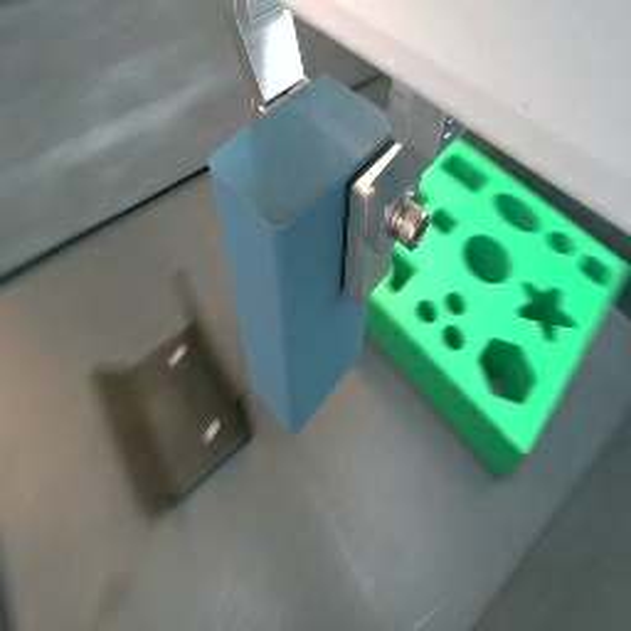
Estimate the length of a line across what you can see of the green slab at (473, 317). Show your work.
Physical size ≈ 23.1 cm
Edges: (421, 388), (554, 210)
Size in the image = sqrt((554 - 421)^2 + (388 - 210)^2) = 222 px
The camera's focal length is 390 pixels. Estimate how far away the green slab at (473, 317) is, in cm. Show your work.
Depth = focal length * physical size / size in the image = 390 * 23.1 / 222 = 40.6 cm
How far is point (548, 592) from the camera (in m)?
0.299
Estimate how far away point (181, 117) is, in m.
0.510
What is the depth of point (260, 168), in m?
0.114
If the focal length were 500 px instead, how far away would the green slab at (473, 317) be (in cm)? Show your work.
Depth = focal length * physical size / size in the image = 500 * 23.1 / 222 = 52.0 cm
